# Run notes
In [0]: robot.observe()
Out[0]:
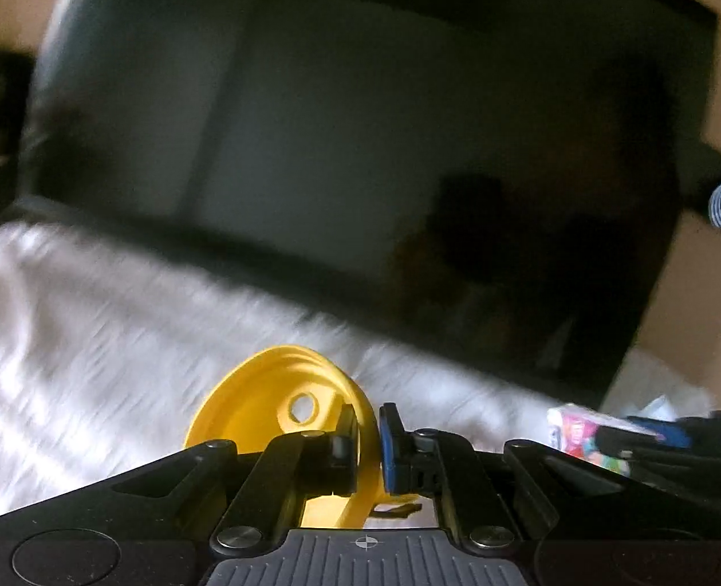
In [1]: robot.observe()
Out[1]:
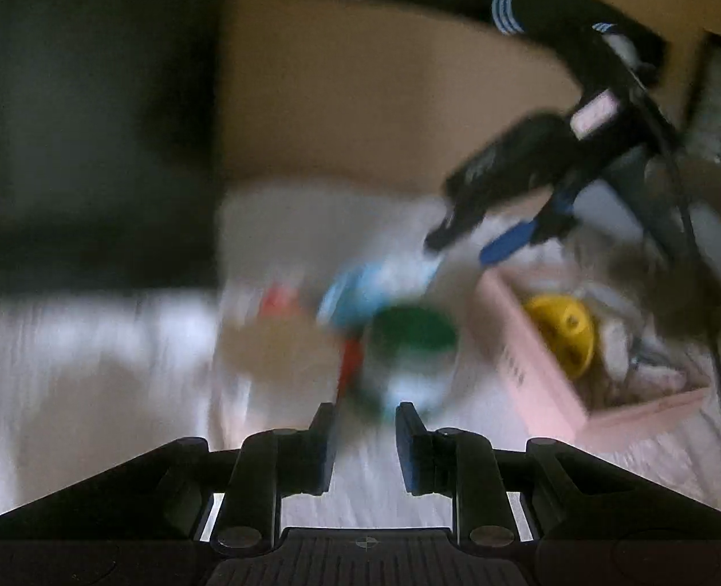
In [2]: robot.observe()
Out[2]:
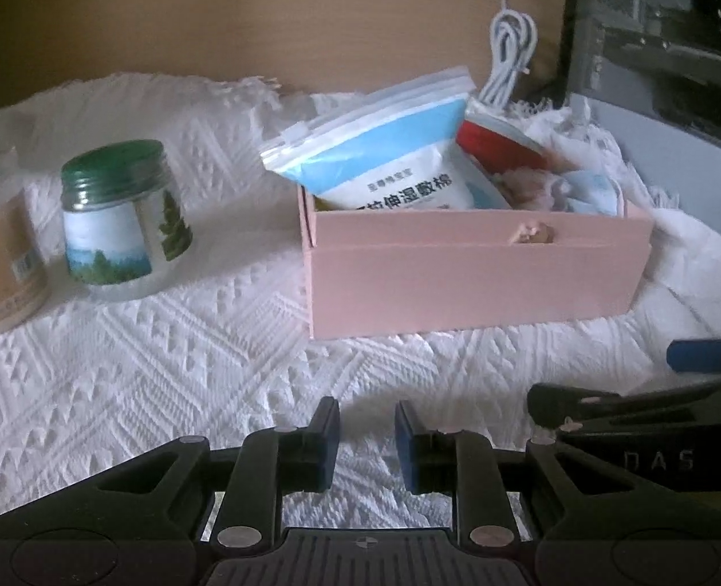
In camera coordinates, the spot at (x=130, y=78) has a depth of 31.8 cm.
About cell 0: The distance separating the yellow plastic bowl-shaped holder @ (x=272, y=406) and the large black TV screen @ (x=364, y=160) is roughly 23.8 cm.
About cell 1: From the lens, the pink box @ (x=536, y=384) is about 33.9 cm away.
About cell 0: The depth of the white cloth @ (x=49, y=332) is 30.3 cm.
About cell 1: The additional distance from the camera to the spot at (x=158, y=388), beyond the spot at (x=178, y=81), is 9.9 cm.
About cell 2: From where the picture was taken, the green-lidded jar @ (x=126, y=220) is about 21.2 cm away.
